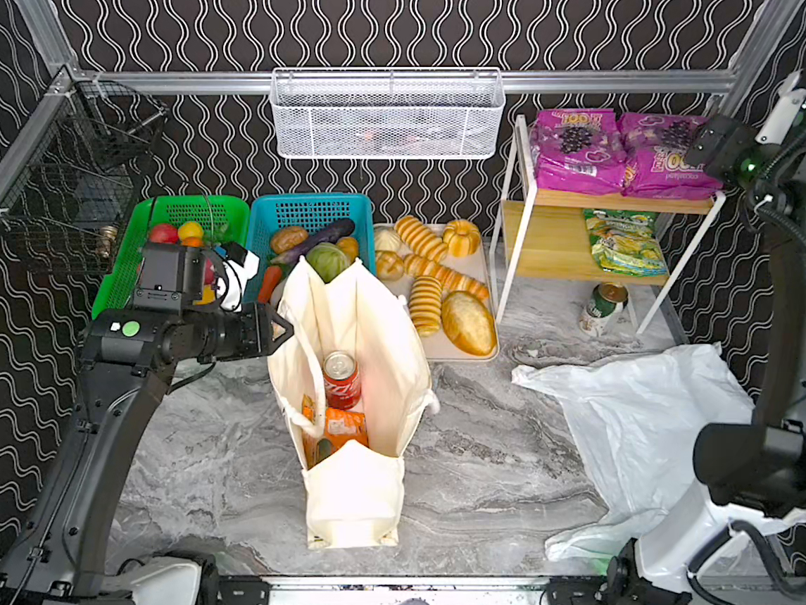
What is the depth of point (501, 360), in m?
1.027
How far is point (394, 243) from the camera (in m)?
1.180
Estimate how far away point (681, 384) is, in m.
0.959
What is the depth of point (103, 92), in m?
0.941
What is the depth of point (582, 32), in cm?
91.1
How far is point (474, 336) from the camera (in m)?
1.008
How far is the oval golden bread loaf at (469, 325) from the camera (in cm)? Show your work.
Actual span ≈ 14.1 cm
Edge pixels: (453, 293), (485, 357)
Span in pixels = √((485 - 453)² + (357 - 293)²) = 72 px
Focal length ≈ 530 px
Distance from the camera = focal length × actual span / span in pixels = 530 × 14.1 / 72 = 103.8 cm
